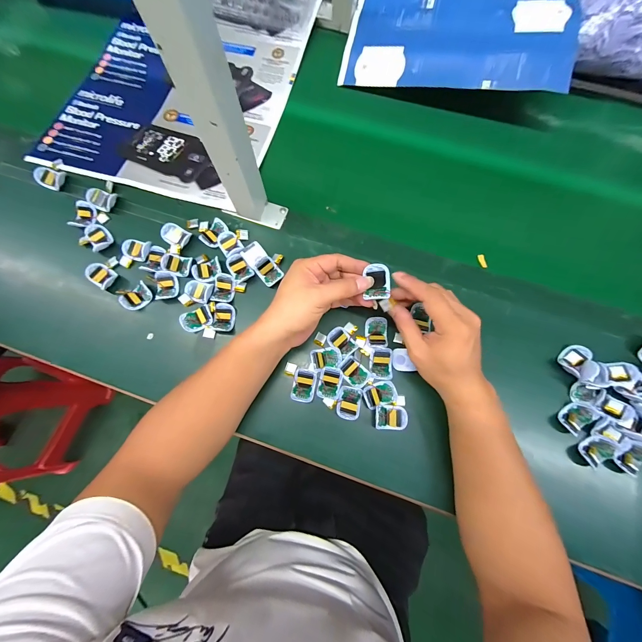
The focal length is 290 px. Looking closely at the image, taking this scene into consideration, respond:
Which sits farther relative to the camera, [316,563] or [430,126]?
[430,126]

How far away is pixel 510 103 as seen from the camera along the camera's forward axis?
1.787ft

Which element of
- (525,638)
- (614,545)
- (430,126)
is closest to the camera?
(525,638)

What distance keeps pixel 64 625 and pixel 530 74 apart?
32.62 inches

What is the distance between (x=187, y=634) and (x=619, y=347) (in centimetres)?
59.1

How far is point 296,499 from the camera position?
458 millimetres

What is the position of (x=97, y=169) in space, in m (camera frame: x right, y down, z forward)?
(-0.360, -0.245, 0.463)

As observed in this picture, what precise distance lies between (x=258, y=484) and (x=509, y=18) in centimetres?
89.0

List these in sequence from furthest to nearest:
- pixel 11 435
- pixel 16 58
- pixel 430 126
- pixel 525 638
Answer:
pixel 11 435 → pixel 16 58 → pixel 430 126 → pixel 525 638

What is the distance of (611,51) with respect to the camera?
1.482 feet

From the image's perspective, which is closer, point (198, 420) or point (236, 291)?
point (198, 420)

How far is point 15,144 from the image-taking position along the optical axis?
48.8 cm

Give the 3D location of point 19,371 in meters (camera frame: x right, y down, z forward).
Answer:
(-1.131, 0.189, 1.075)

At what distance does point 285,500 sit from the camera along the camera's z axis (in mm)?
457

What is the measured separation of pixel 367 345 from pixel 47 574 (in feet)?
1.188

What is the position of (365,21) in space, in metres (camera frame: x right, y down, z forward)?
(0.082, -0.553, 0.530)

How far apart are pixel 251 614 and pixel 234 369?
0.222m

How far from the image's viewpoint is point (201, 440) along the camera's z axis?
317 mm

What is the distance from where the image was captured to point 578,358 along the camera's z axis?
0.386 metres

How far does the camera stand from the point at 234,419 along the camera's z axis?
346 millimetres

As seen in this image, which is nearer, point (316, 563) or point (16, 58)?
point (316, 563)

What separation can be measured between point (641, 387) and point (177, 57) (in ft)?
2.082

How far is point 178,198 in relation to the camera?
0.455 m
